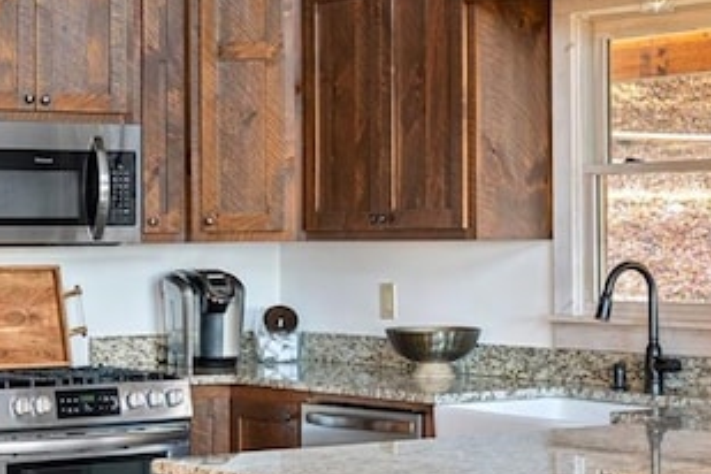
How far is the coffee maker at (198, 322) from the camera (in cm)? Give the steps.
Opposite edges: (203, 268), (203, 373)
True span ≈ 34.6 cm
Span in pixels = 373 - 268 = 105 px
Focal length ≈ 1980 px
Distance from the camera = focal length × true span / span in pixels = 1980 × 34.6 / 105 = 652.5 cm
